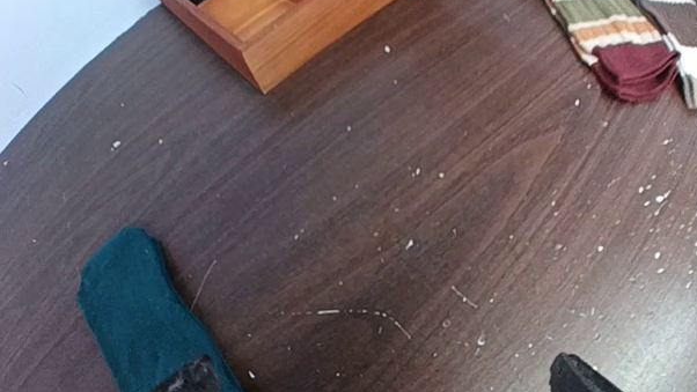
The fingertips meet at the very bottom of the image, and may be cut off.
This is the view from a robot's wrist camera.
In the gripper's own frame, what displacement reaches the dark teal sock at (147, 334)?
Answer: 15.0 centimeters to the left, 8.7 centimeters down, 8.0 centimeters forward
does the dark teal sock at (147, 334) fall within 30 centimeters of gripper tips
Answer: yes
